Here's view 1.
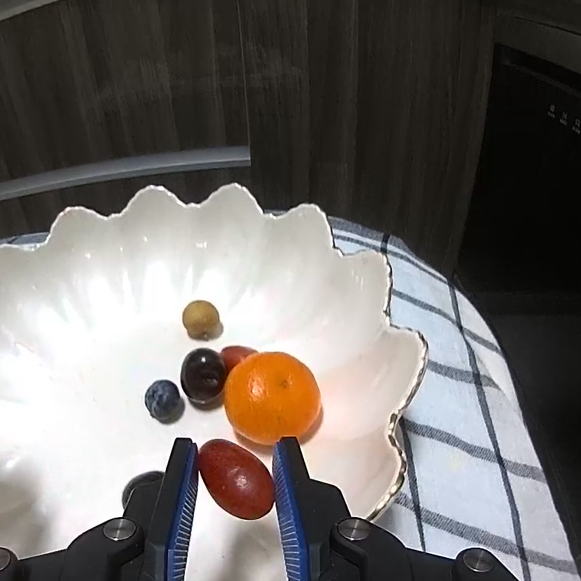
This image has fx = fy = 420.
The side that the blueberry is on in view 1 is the left.
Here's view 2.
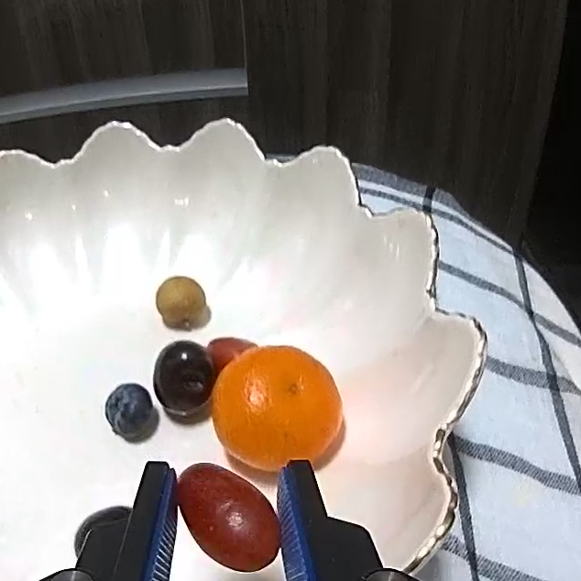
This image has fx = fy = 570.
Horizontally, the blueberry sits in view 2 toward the left.
